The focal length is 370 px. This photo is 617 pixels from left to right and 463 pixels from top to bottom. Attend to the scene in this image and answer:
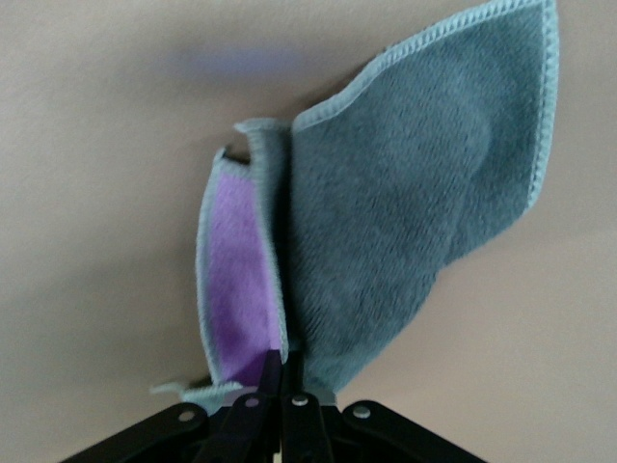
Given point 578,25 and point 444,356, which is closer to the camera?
point 578,25

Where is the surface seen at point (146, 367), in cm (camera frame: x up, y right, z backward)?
(-8.2, -10.0, -22.5)

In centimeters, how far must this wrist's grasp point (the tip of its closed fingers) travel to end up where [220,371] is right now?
4.9

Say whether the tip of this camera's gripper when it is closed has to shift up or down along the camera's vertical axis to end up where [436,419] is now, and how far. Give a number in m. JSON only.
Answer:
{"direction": "down", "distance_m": 0.074}

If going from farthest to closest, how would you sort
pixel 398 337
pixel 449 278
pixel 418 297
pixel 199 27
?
pixel 398 337 > pixel 449 278 > pixel 418 297 > pixel 199 27

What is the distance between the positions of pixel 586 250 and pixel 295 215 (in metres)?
0.160

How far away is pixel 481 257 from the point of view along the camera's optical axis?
7.73 inches

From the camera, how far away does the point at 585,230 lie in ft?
0.626

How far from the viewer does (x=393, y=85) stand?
0.479 ft

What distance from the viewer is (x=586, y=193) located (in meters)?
0.180

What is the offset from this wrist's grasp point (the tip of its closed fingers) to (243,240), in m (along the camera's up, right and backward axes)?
(0.056, -0.019, -0.004)

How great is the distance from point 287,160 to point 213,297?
7.6cm

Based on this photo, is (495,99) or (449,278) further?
(449,278)

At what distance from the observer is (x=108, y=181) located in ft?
0.545

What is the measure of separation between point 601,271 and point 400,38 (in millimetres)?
171

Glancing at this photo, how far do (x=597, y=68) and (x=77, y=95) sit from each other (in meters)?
0.211

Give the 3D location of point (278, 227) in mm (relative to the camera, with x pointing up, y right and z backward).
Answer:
(2, -14, -157)

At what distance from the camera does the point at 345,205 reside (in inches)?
6.07

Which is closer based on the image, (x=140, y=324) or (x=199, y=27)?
(x=199, y=27)

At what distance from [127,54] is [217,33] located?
36 mm

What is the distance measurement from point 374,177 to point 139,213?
0.360ft

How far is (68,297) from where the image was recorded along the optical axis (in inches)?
7.77

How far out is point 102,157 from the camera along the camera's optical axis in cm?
16.1

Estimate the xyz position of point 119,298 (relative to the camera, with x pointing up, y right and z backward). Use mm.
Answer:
(-35, -103, -199)

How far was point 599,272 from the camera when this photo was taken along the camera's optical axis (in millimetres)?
205

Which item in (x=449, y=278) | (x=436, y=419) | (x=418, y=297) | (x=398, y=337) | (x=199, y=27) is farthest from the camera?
(x=436, y=419)

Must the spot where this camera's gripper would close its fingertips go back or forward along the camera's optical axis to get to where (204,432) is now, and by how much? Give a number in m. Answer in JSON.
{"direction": "back", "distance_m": 0.057}
